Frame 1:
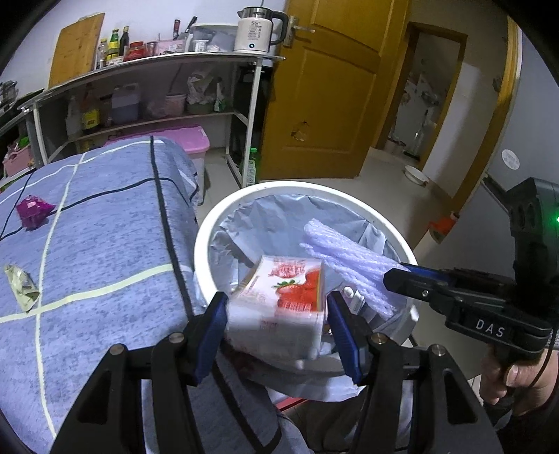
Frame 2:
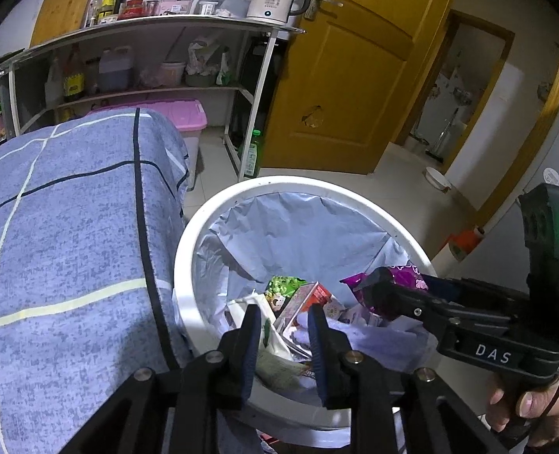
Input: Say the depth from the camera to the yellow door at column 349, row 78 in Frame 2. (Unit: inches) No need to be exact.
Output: 39
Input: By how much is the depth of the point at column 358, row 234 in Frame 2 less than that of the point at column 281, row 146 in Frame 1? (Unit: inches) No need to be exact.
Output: 33
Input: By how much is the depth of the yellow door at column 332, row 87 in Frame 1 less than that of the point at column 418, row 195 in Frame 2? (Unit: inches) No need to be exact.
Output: 26
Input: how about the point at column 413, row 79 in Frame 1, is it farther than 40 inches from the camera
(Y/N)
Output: Y
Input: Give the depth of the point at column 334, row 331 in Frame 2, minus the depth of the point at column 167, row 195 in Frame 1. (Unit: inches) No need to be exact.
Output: -6
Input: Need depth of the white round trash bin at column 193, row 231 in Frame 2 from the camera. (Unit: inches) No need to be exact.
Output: 7
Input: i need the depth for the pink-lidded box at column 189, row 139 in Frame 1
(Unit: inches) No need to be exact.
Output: 32
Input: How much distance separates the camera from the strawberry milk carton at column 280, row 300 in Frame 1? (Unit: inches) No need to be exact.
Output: 4
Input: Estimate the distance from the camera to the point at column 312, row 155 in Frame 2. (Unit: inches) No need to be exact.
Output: 50
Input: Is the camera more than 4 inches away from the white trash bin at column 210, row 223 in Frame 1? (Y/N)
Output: Y
